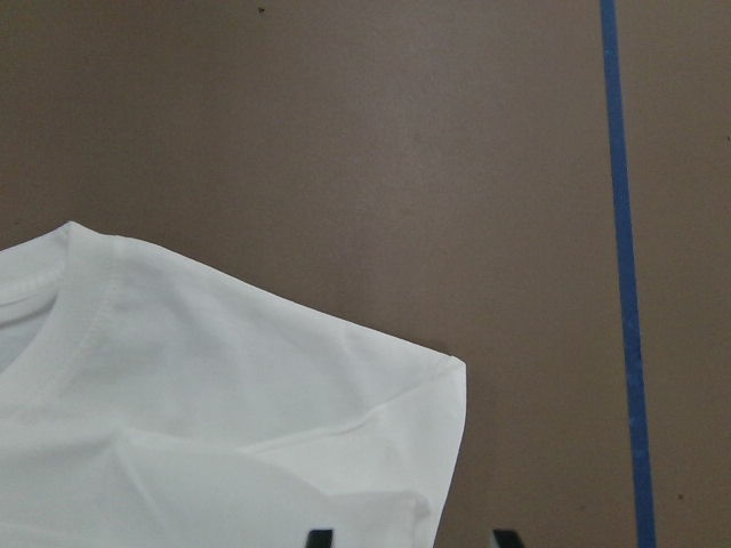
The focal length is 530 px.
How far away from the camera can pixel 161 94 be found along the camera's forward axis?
286 mm

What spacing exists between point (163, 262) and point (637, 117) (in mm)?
286

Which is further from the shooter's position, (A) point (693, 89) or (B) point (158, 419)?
(A) point (693, 89)

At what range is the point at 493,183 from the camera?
0.978 feet

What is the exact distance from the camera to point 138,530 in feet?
0.779

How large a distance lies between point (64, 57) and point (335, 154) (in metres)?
0.155

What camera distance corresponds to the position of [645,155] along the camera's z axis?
0.314 meters

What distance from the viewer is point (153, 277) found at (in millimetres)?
264

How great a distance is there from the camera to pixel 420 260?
28.3 centimetres

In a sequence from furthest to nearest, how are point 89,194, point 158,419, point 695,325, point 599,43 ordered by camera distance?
1. point 599,43
2. point 695,325
3. point 89,194
4. point 158,419

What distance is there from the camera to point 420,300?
27.8cm

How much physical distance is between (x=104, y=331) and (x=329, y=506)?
0.136m

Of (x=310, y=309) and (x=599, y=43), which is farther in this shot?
(x=599, y=43)

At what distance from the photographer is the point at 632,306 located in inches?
11.51

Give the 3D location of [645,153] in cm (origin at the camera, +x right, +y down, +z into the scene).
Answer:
(16.6, -7.1, 31.5)

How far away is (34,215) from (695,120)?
37.9 cm

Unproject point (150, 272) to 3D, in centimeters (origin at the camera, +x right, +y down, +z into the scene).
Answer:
(-10.8, 0.0, 26.4)

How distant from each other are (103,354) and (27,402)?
0.038 metres

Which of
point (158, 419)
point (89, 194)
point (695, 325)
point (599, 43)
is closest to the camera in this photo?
point (158, 419)

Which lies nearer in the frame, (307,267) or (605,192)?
(307,267)

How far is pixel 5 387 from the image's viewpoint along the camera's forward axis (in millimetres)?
244

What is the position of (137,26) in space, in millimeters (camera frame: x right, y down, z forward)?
(-128, -137, 294)

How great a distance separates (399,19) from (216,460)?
0.866 feet
